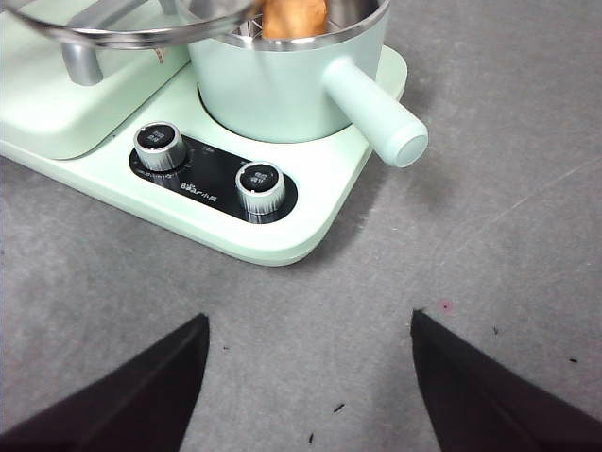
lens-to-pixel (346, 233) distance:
13.9 inches.
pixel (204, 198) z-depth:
12.1 inches.
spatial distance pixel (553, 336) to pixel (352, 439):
6.3 inches.
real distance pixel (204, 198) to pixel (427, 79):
11.8 inches.
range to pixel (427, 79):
18.4 inches.
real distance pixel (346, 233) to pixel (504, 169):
6.5 inches.
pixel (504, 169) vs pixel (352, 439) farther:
Pixel (504, 169).
